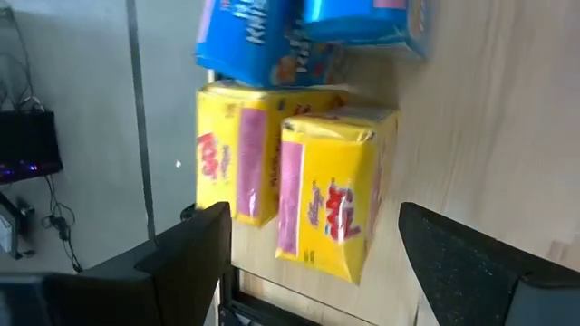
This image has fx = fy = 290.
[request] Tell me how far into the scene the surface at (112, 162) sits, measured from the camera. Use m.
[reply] 1.944 m.
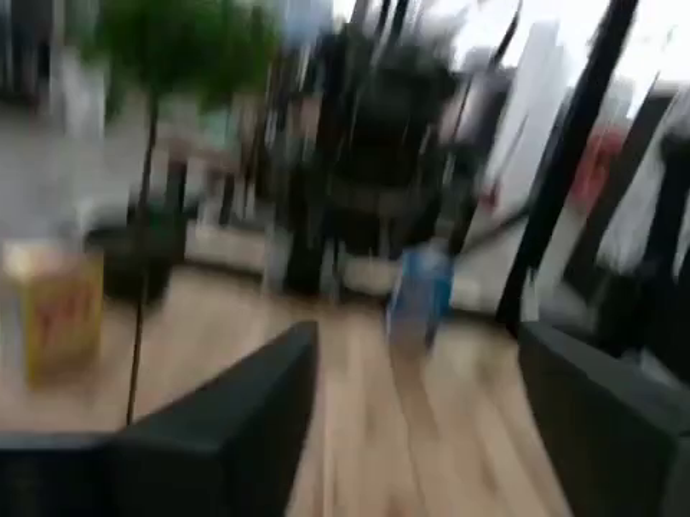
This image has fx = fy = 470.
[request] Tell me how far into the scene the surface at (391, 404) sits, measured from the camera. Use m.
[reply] 0.538 m.
